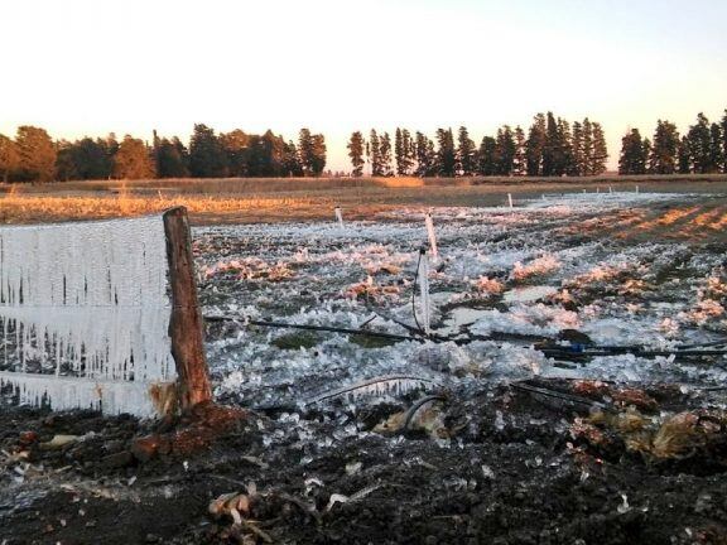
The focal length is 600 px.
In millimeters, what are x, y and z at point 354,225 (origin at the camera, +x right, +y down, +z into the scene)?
(-386, -1977, 25246)

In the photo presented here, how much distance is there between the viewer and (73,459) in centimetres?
471

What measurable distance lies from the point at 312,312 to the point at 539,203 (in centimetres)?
3311

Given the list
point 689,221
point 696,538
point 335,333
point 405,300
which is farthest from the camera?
point 689,221

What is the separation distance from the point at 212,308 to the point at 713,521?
26.0 feet

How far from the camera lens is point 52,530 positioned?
381cm

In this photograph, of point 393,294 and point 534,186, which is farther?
point 534,186

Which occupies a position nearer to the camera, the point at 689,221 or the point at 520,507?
the point at 520,507

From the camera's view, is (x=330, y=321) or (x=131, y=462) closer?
(x=131, y=462)

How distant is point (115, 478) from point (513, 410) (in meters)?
3.22

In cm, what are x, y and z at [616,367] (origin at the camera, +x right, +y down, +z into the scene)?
(286, 108, 674)

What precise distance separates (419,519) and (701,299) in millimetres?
8644

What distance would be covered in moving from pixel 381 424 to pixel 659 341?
4.56 meters

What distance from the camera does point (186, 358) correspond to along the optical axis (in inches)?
191

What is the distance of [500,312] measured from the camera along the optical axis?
9.76 meters

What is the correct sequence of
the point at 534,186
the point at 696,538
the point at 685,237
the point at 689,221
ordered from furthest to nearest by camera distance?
the point at 534,186, the point at 689,221, the point at 685,237, the point at 696,538

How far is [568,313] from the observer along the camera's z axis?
9.30 m

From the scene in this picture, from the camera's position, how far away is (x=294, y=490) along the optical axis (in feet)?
13.4

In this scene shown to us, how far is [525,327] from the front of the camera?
28.3ft

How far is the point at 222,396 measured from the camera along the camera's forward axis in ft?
19.9

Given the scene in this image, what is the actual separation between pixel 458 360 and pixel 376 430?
1.82m

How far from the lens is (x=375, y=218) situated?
93.9ft

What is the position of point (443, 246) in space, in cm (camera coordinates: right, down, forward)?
(239, -77, 1791)
